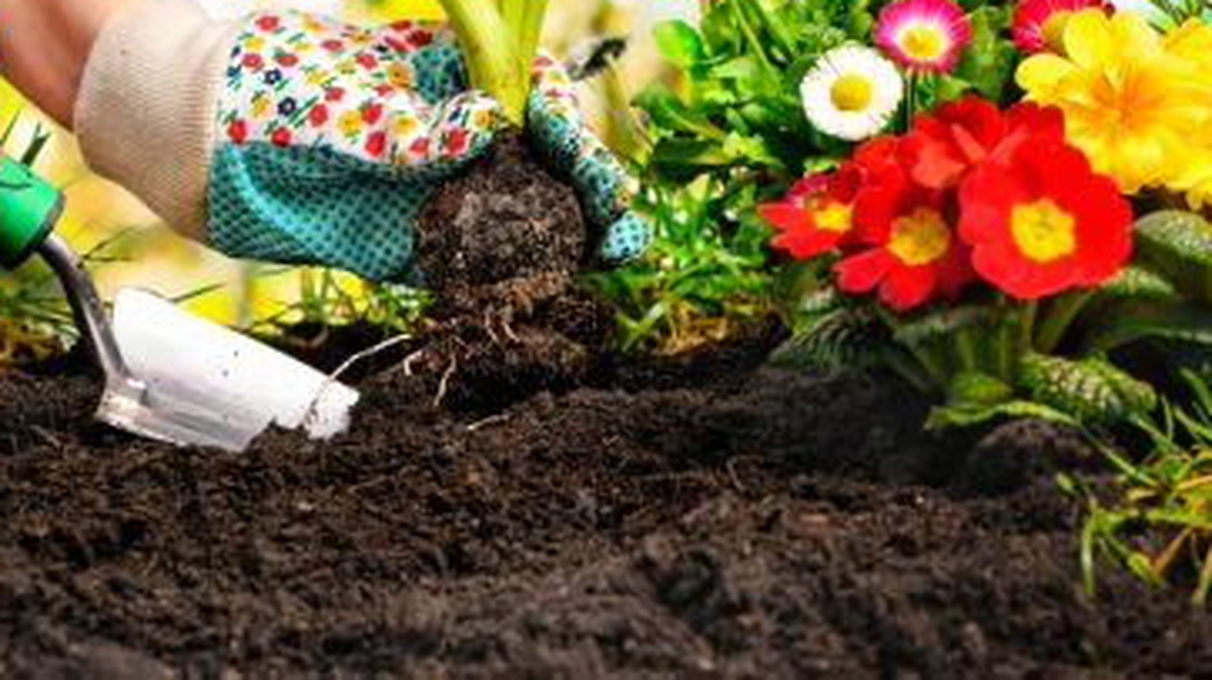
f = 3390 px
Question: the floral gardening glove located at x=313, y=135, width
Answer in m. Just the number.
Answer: 0.09

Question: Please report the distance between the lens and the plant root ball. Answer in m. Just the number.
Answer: 1.17

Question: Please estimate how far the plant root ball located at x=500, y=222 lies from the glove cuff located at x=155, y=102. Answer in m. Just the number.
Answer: 0.15

